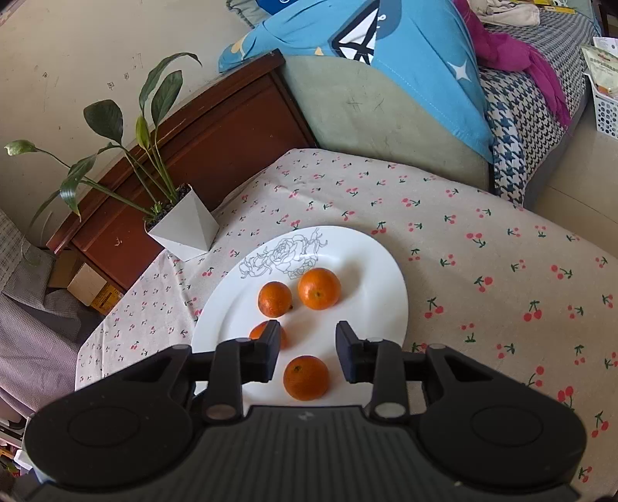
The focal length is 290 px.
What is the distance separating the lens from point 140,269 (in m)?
0.45

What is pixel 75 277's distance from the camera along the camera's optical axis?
48.6cm

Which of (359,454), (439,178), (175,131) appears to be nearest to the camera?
(359,454)

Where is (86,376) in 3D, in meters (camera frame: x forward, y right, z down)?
(0.343, -0.361, 0.192)

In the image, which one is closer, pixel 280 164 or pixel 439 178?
pixel 439 178

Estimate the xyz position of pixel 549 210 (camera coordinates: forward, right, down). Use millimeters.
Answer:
(499, 586, -118)

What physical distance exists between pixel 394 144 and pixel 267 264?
0.23m

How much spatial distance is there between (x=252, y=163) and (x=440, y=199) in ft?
1.09

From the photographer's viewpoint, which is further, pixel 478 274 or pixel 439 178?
pixel 439 178

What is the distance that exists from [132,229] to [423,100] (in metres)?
0.45

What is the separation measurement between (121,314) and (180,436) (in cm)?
46.6

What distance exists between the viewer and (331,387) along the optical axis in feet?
0.59

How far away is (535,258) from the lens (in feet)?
0.55

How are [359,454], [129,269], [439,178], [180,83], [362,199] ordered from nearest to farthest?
[359,454], [439,178], [362,199], [180,83], [129,269]

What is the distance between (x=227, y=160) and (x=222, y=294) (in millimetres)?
257

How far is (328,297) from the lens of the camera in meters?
0.22

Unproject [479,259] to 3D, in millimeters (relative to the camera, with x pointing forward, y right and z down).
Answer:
(193, 134, 0)

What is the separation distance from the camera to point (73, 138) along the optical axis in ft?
1.82

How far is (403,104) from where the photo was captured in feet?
0.91

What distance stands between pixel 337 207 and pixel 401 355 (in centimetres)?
24.7

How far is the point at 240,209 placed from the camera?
17.32 inches

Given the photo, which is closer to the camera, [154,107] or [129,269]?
[154,107]

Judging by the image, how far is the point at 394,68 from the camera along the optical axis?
0.24 metres
